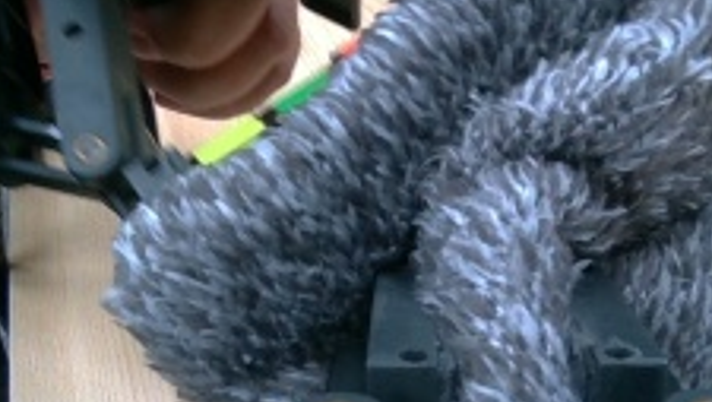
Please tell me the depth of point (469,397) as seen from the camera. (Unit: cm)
Around 7 cm
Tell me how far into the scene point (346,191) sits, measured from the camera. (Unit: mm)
Around 87 mm
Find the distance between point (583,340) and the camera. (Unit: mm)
Around 76 mm
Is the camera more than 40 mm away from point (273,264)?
Yep
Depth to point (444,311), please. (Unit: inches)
Around 3 in
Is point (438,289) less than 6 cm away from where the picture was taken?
Nope
